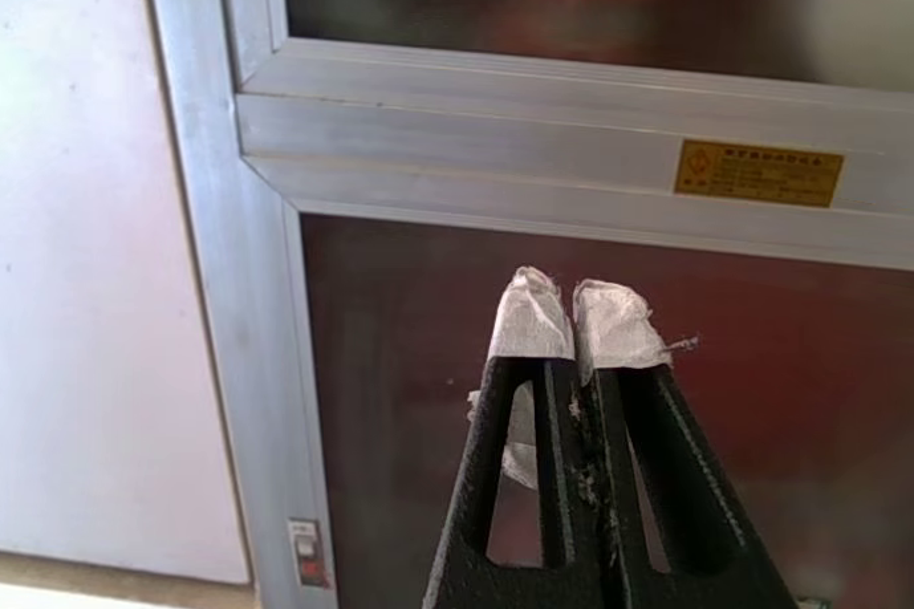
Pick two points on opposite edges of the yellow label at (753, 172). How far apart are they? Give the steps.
Physical span ≈ 9.4 cm
Edges: (679, 165), (837, 180)
Span in the image = sqrt((837 - 679)^2 + (180 - 165)^2) = 159 px
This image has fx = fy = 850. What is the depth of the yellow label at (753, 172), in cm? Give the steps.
Depth = focal length * physical span / span in the image = 850 * 9.4 / 159 = 50.3 cm
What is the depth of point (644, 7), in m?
0.472
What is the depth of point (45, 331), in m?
0.938
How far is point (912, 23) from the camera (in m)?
0.468
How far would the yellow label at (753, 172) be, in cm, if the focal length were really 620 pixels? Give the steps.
Depth = focal length * physical span / span in the image = 620 * 9.4 / 159 = 36.7 cm
